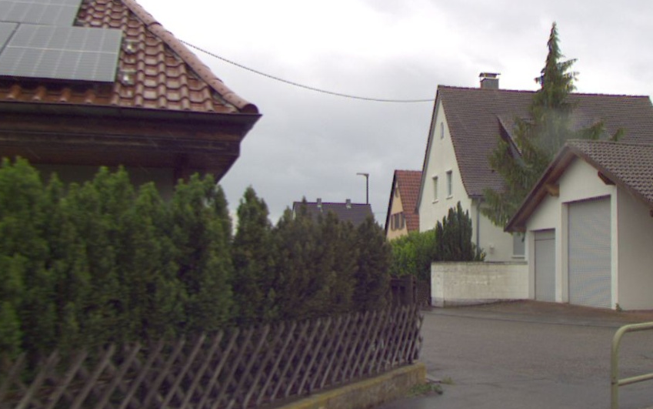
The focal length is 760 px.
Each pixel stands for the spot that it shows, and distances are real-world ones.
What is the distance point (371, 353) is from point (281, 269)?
141 centimetres

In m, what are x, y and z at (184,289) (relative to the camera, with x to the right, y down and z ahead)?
(-0.97, 0.56, 5.26)

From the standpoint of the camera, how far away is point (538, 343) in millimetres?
12789

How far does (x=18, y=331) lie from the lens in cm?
400

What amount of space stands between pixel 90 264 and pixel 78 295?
0.27m

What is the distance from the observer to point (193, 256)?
17.9 ft

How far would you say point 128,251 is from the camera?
4902 millimetres

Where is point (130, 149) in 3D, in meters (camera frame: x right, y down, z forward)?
(-1.78, -0.47, 7.04)

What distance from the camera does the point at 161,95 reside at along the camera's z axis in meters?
7.02

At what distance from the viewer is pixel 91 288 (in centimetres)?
449

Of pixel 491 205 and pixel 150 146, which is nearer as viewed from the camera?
pixel 150 146

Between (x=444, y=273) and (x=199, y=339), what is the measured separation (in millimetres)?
24402

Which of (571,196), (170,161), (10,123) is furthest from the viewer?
(571,196)

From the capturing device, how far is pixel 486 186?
31.7 m

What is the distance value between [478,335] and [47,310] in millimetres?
11670

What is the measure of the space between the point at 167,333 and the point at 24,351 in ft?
3.04

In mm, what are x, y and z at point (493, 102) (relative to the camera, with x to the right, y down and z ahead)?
(8351, -4896, 38144)

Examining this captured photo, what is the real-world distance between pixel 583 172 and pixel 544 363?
49.3 feet

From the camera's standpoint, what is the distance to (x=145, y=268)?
195 inches

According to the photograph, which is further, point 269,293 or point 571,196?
point 571,196

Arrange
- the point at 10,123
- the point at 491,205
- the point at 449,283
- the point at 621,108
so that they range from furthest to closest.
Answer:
the point at 621,108 > the point at 491,205 > the point at 449,283 > the point at 10,123

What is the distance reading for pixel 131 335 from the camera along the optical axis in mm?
4758

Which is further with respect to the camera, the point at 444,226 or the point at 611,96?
the point at 611,96
